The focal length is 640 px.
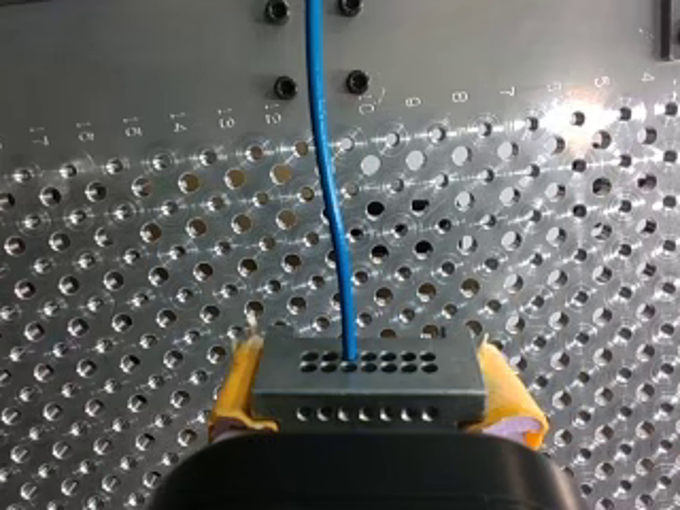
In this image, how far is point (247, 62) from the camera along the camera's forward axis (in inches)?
10.71

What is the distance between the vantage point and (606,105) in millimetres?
274

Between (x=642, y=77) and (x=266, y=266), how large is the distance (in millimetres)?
182

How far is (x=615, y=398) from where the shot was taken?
0.994ft

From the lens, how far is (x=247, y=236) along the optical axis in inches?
11.31

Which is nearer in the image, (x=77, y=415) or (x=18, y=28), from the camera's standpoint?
(x=18, y=28)

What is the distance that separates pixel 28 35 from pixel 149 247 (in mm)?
99

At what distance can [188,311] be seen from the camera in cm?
29.5

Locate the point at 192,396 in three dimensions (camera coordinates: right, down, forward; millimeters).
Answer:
(-70, 67, 304)

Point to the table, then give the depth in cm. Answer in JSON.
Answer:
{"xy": [651, 264], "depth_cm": 29.0}

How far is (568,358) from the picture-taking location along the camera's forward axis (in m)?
0.299

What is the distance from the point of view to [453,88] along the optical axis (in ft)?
0.897

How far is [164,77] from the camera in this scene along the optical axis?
27.4 cm

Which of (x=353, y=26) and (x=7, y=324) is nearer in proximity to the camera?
(x=353, y=26)

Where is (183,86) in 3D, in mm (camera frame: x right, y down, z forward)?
(-66, -71, 274)

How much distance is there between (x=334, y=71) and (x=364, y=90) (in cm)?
1.5

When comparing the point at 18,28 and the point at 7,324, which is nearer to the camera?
the point at 18,28

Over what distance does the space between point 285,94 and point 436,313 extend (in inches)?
4.66
